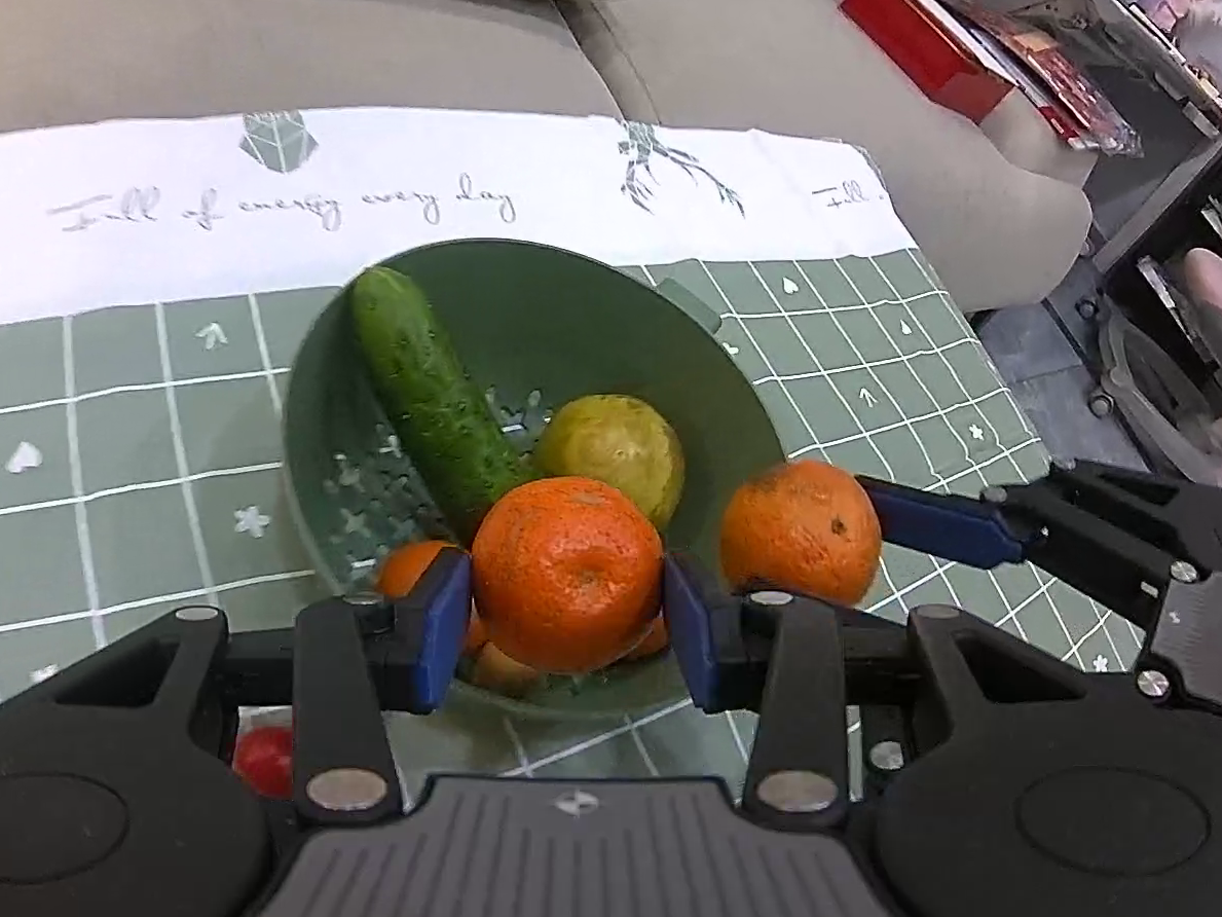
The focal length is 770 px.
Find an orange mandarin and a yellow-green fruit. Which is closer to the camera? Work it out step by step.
Orange mandarin: pixel (566, 572), depth ≈ 14.1 cm
Yellow-green fruit: pixel (613, 443), depth ≈ 30.2 cm
Depths: 14.1 < 30.2
Closer to the camera: orange mandarin
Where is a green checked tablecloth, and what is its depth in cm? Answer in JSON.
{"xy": [6, 459], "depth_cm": 25.1}
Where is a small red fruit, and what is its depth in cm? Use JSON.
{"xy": [263, 757], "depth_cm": 21.4}
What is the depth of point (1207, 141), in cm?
160.9
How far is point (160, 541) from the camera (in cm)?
26.2
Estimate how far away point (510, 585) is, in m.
0.14
